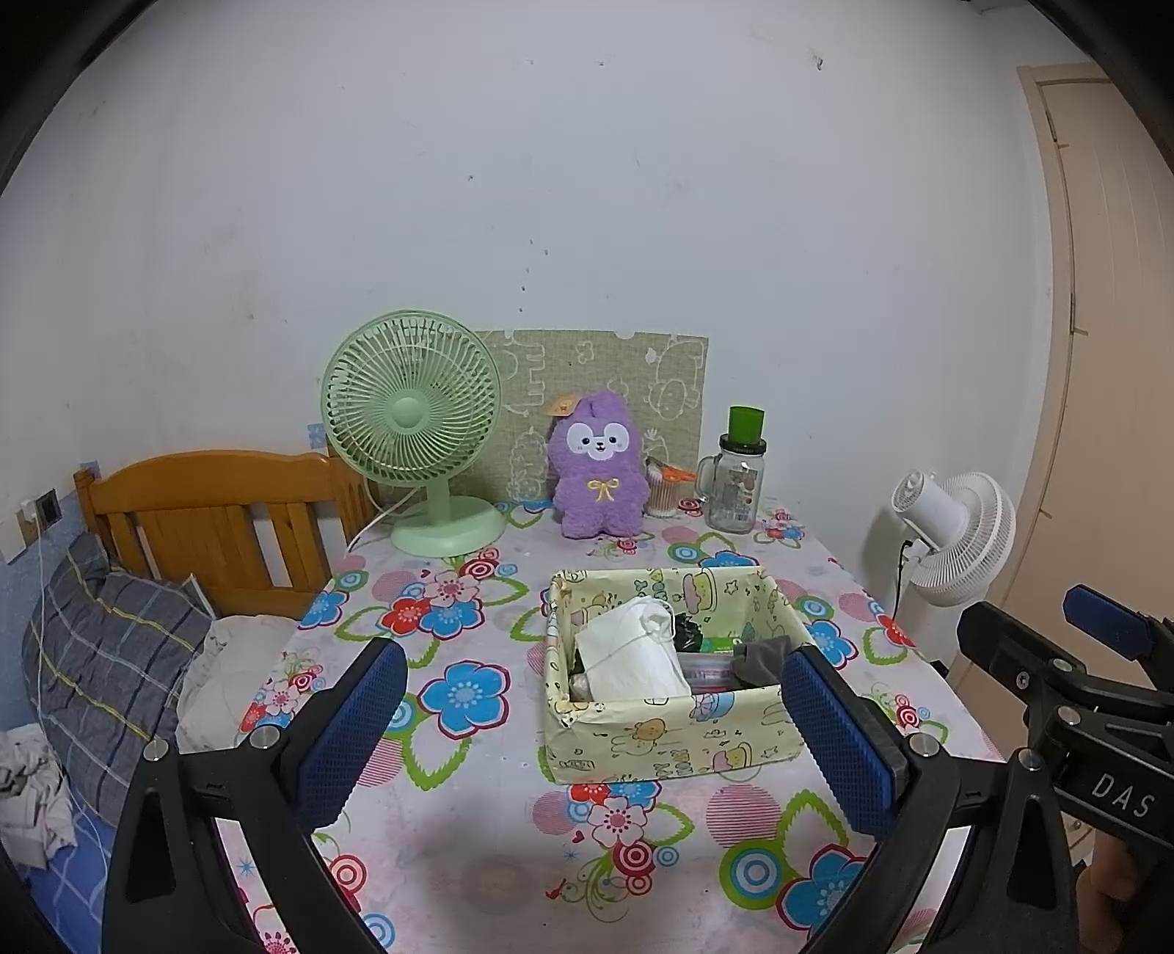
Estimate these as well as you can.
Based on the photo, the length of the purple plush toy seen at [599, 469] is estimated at 214 mm.
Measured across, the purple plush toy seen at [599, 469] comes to 125 mm.
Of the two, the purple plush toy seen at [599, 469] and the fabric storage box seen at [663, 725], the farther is the purple plush toy.
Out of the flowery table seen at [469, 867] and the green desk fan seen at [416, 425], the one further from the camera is the green desk fan.
